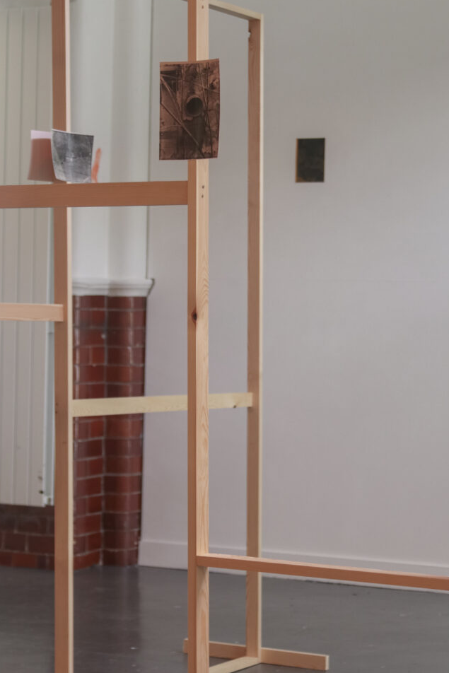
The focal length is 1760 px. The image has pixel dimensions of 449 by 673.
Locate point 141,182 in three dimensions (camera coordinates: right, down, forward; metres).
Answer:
(-0.19, -0.35, 3.96)

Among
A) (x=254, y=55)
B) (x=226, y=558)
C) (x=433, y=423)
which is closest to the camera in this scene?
(x=226, y=558)

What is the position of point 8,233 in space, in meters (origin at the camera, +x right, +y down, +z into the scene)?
(-0.96, -0.46, 7.89)

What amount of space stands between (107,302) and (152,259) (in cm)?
32

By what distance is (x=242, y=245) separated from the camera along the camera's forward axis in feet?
26.8

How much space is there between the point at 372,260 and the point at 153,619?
78.3 inches

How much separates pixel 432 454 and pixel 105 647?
2.10 meters

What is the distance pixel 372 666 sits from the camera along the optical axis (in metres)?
5.66

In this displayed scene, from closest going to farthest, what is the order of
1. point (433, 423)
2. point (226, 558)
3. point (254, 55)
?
point (226, 558), point (254, 55), point (433, 423)

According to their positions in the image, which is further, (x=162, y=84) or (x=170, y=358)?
(x=170, y=358)

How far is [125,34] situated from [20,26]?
62cm

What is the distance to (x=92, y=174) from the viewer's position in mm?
5332

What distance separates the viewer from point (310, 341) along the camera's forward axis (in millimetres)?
7904

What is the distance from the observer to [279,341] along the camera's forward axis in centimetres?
801

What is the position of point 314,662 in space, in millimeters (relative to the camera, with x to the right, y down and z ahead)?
(289, 1049, 5674)

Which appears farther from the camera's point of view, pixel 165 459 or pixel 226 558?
pixel 165 459

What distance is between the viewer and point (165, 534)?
328 inches

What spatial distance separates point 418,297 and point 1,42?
2.18m

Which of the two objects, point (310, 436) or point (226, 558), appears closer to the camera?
point (226, 558)

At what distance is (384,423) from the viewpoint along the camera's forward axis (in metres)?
7.69

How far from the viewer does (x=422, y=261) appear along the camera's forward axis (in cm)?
760

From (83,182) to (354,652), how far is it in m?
2.03

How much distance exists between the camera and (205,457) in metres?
3.97
